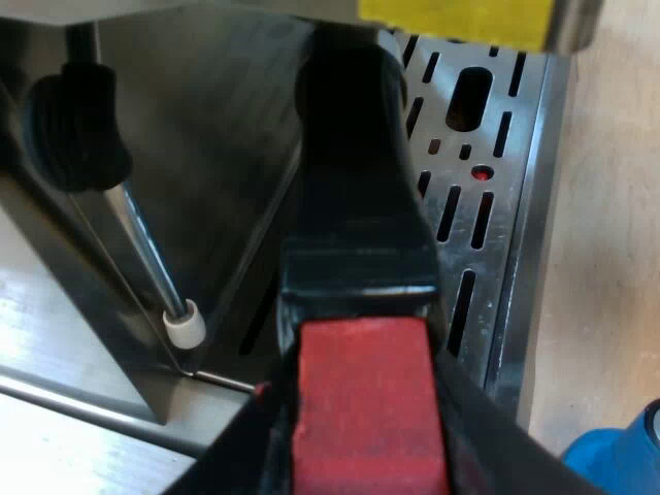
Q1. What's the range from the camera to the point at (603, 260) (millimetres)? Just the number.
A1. 344

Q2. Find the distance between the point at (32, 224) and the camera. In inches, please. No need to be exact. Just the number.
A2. 6

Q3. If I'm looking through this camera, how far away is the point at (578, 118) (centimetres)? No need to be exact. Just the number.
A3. 42

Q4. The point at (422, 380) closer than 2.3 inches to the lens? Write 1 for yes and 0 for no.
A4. 0

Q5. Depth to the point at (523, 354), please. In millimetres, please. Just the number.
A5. 248

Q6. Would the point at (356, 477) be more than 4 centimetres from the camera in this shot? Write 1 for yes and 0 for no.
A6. 1

